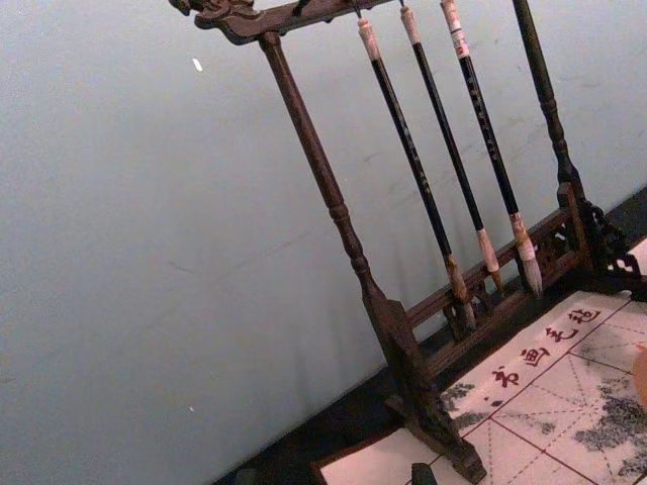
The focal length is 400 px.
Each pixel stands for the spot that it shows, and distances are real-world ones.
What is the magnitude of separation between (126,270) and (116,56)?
176 millimetres

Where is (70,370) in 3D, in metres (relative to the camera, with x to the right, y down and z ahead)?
(-0.219, 0.115, 0.339)

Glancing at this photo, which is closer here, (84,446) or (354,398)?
(354,398)

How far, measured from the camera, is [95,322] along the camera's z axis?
1.116 ft

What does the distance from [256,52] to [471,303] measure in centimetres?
27.8

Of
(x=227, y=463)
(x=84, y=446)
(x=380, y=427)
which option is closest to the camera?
(x=380, y=427)

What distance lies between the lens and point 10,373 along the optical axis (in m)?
0.323

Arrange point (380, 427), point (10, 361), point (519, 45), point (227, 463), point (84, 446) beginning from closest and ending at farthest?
1. point (380, 427)
2. point (10, 361)
3. point (84, 446)
4. point (227, 463)
5. point (519, 45)

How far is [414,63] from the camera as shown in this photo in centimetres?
40.8

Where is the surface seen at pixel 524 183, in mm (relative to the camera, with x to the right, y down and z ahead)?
(243, -65, 484)

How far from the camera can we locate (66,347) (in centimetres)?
33.5

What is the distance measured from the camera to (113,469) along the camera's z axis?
0.364 meters

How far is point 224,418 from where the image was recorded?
0.394 metres

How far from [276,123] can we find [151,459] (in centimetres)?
33.7

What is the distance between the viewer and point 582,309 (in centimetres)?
31.5

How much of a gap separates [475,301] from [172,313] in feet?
0.862

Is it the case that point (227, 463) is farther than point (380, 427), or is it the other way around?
point (227, 463)

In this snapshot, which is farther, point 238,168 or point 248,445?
point 248,445

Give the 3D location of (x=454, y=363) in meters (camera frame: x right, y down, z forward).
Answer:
(0.102, 0.100, 0.312)

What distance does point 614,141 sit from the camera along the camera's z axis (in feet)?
1.730

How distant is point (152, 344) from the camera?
0.359 m

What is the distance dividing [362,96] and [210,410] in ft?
1.126

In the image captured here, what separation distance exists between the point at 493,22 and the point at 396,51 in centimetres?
12.8
